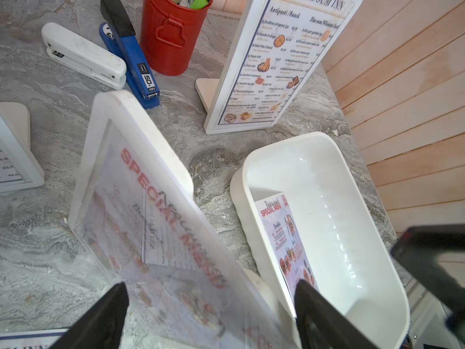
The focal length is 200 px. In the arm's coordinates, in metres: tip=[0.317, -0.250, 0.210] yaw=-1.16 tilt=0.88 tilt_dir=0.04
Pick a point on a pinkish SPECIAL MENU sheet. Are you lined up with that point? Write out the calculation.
Pinkish SPECIAL MENU sheet: at (148, 188)
Where the gripper would land if lowered vertically: (210, 289)
Offset right in the image ≈ -0.034 m
Offset up in the image ≈ 0.043 m
Image right, in the arm's axes = (cos(yaw), sin(yaw)) = (cos(-1.16), sin(-1.16)) = (0.399, -0.917)
Image up, in the arm's axes = (-sin(yaw), cos(yaw)) = (0.917, 0.399)
Move = offset right × image right + offset up × image up = -0.034 × (0.399, -0.917) + 0.043 × (0.917, 0.399) = (0.026, 0.048) m
Goal = tip + move = (0.317, -0.250) + (0.026, 0.048) = (0.343, -0.202) m
Distance to move = √(0.026² + 0.048²) = 0.055 m
Lined up (within 0.02 m)? 0.055 ≥ 0.02, so no
